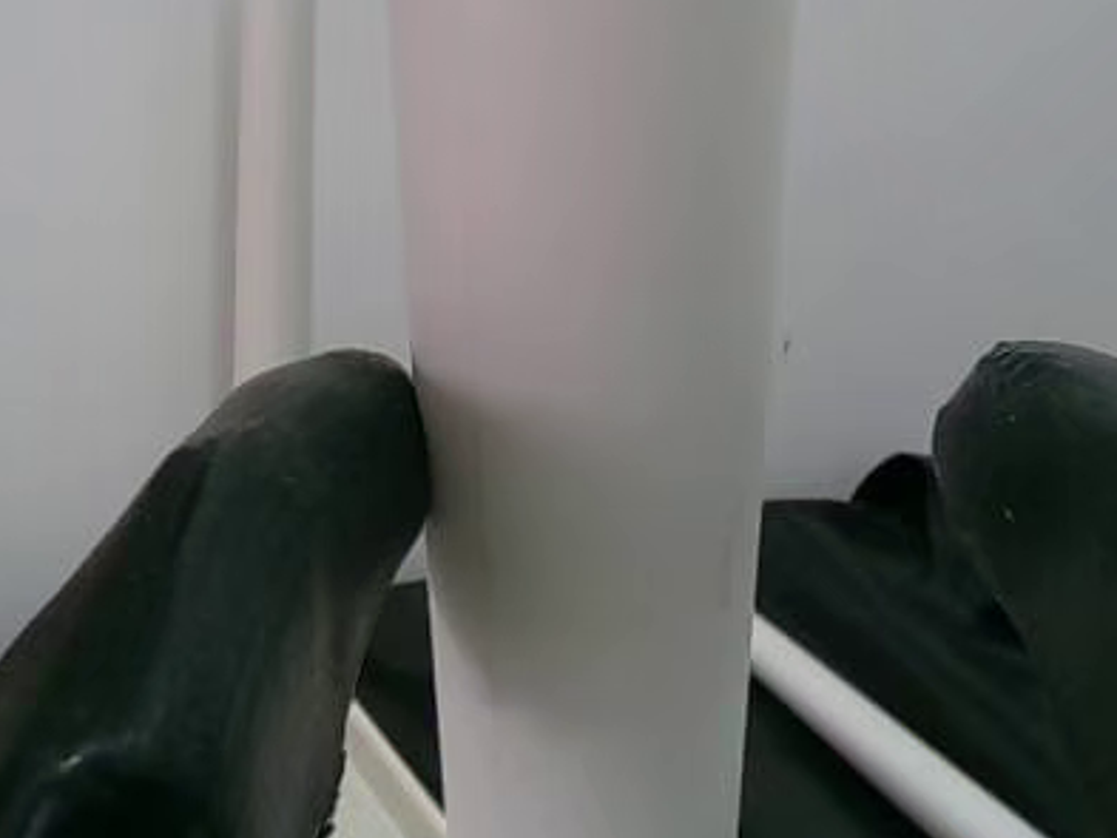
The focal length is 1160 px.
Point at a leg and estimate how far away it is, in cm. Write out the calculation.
Position in the image: (584, 231)
Edge pixels: (413, 340), (774, 340)
Size in the image = 774 - 413 = 361 px
Actual size: about 3.0 cm
Distance = focal length * actual size / size in the image = 1160 * 3.0 / 361 = 9.6 cm
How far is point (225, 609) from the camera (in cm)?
6.2
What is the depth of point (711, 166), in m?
0.089
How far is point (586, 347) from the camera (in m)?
0.090
